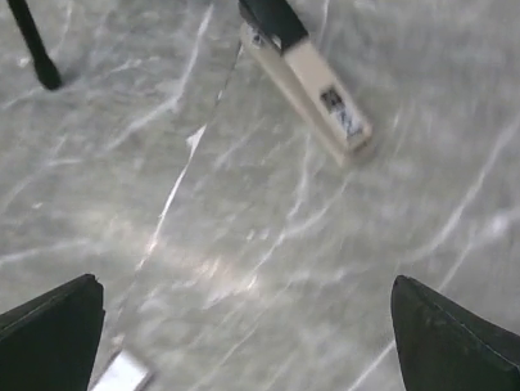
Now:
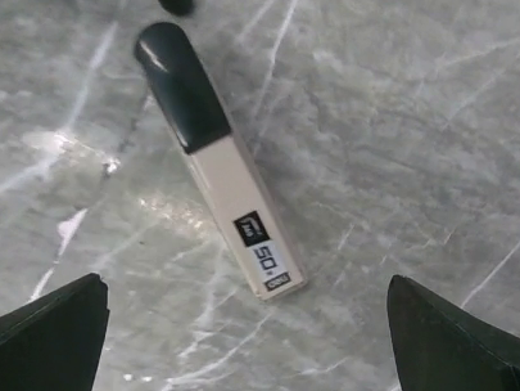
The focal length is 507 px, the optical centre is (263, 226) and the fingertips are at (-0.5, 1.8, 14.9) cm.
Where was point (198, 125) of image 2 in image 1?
[285, 32]
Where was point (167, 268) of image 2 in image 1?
[269, 157]
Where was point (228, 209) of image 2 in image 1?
[314, 88]
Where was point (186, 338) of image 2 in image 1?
[291, 202]
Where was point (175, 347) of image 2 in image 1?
[283, 210]
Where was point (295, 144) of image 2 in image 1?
[351, 61]
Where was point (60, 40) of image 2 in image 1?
[176, 21]
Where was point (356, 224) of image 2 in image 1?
[404, 107]
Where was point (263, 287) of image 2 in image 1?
[345, 144]
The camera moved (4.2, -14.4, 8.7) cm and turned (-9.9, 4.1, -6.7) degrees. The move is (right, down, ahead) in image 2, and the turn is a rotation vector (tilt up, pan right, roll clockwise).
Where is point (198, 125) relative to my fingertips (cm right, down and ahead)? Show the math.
In image 1: (285, 32)
Lens distortion: small
Corrected for the turn = (285, 32) rotated by (9.9, -4.1, 6.7) degrees = (279, -74)
Disparity in y = -74 - 125 = -199 px
Pixels from centre = -74 - 226 = -300 px
Depth = (focal length * move down - pixels from centre * move ahead) / disparity = (507 * (-14.4) - (-300) * 8.7) / (-199) = (-7300.8 - (-2610)) / (-199) = -4690.8 / (-199) = 23.6 cm
Right of the camera = (x - centre x) * depth / focal length = (198 - 263) * 23.6 / 507 = -3.0 cm
Down from the camera = (y - centre y) * depth / focal length = (125 - 226) * 23.6 / 507 = -4.7 cm
From the fingertips = (right, down, depth) - fingertips = (-3.0, -4.7, 23.6) - (-0.5, 1.8, 14.9) = (-2.5, -6.5, 8.7) cm
Between the fingers? no
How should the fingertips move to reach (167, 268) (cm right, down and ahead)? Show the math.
In image 1: (269, 157)
Lens distortion: small
Corrected for the turn = (269, 157) rotated by (9.9, -4.1, 6.7) degrees = (246, 64)
Disparity in y = 64 - 268 = -204 px
Pixels from centre = 64 - 226 = -162 px
Depth = (focal length * move down - pixels from centre * move ahead) / disparity = (507 * (-14.4) - (-162) * 8.7) / (-204) = (-7300.8 - (-1409.4)) / (-204) = -5891.4 / (-204) = 28.9 cm
Right of the camera = (x - centre x) * depth / focal length = (167 - 263) * 28.9 / 507 = -5.5 cm
Down from the camera = (y - centre y) * depth / focal length = (268 - 226) * 28.9 / 507 = 2.4 cm
From the fingertips = (right, down, depth) - fingertips = (-5.5, 2.4, 28.9) - (-0.5, 1.8, 14.9) = (-5.0, 0.6, 14.0) cm
Between the fingers? no
